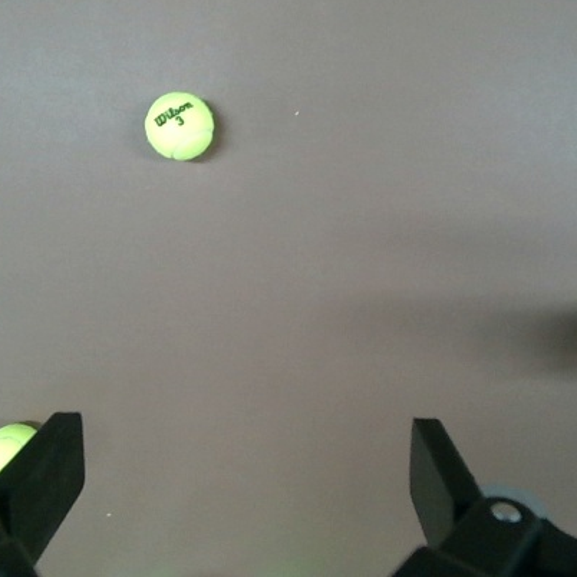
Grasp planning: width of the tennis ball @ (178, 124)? about 6.7cm
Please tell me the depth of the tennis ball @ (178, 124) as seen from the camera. about 54.3cm
